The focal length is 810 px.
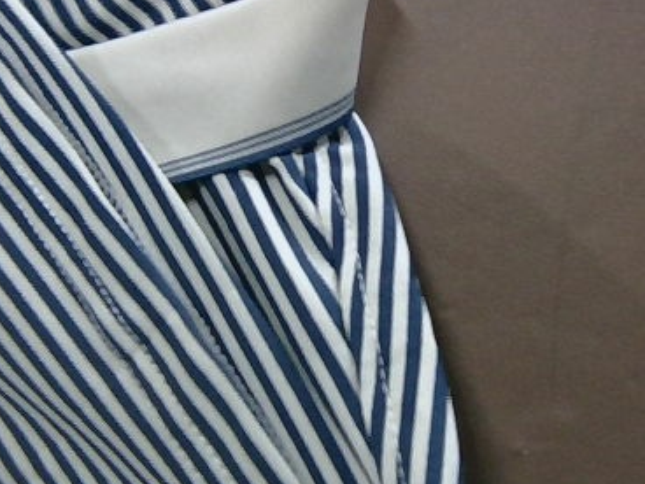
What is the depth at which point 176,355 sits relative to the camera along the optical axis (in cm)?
19.4

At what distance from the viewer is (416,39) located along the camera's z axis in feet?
0.658

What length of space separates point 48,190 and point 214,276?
0.168ft

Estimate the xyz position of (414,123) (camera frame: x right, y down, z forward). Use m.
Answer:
(0.023, -0.030, 0.200)

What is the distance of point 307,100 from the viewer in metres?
0.197

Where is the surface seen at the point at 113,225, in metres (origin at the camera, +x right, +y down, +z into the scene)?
(-0.051, -0.004, 0.202)

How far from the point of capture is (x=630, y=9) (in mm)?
188

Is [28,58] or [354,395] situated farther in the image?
[28,58]

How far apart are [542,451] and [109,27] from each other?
152 mm

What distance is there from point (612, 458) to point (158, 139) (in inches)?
5.22

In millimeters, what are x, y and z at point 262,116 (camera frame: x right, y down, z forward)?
(-15, -31, 197)

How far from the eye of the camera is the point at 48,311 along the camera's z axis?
20.3 cm

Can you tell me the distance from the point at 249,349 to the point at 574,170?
88 mm

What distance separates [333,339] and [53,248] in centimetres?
7.4

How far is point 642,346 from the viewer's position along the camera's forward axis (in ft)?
0.609

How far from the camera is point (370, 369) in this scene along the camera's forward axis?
19.1 cm

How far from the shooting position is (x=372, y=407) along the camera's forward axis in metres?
0.190

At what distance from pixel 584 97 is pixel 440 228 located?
47 millimetres

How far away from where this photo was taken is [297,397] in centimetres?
19.4
